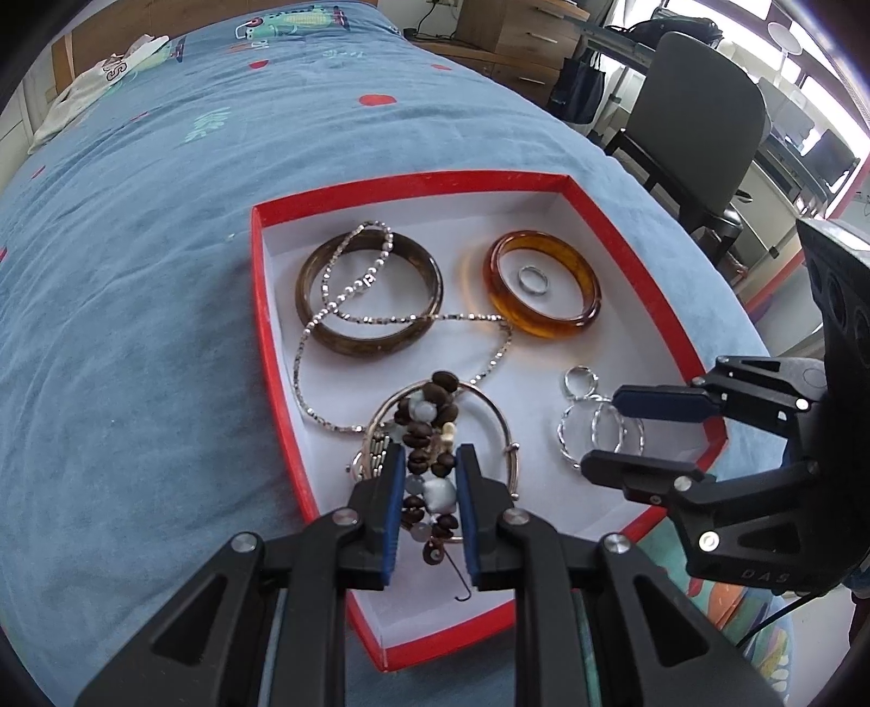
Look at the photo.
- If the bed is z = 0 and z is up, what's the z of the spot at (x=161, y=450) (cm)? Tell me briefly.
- Its height is 0.0 cm.
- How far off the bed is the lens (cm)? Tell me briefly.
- It's 12.9 cm up.
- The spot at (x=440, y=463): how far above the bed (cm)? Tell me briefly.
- Its height is 1.7 cm.
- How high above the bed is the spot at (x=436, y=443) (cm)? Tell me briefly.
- Its height is 1.6 cm.
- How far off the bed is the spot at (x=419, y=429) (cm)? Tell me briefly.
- It's 1.8 cm up.
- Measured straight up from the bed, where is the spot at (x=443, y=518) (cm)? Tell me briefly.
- It's 1.6 cm up.
